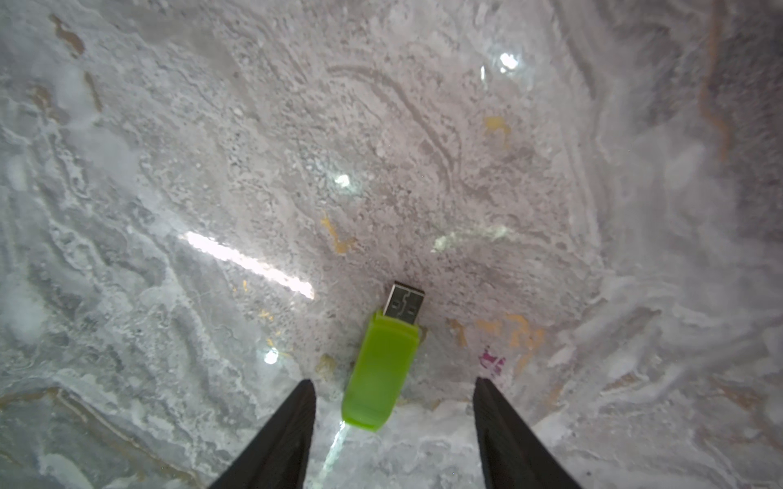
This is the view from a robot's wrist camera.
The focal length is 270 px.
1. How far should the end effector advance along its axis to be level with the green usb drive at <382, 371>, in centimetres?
0.6 centimetres
